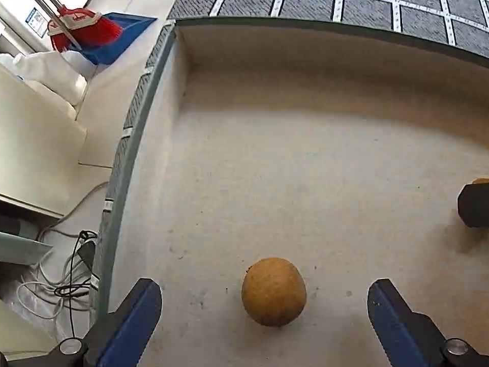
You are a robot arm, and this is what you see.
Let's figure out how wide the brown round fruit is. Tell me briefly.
25 mm wide.
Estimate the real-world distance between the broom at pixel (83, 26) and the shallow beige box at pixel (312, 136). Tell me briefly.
About 888 mm.
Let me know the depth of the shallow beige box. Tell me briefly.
That's 150 mm.
